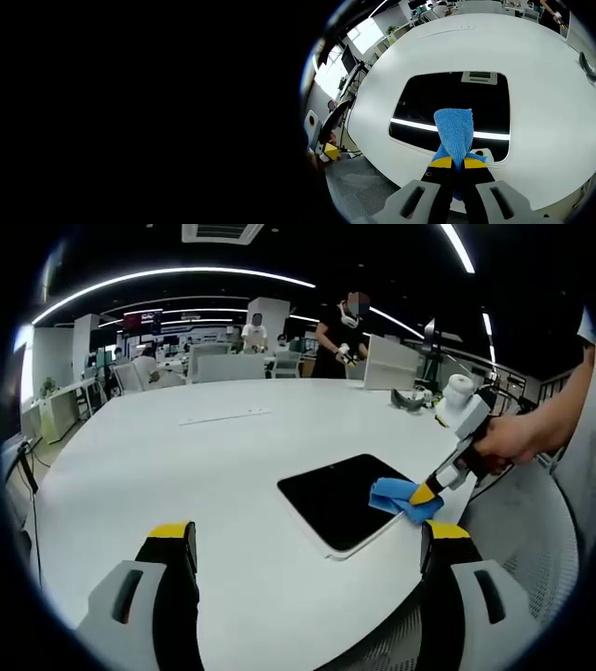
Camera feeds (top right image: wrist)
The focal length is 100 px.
please estimate depth for point [458, 155]
Answer: 92 mm
If I'm looking through this camera, how far away is point [421, 149]?
Answer: 147 mm
Distance of point [455, 69] from the lens?
Answer: 197 mm
What's the distance from my viewpoint to point [504, 133]?
Answer: 121 mm
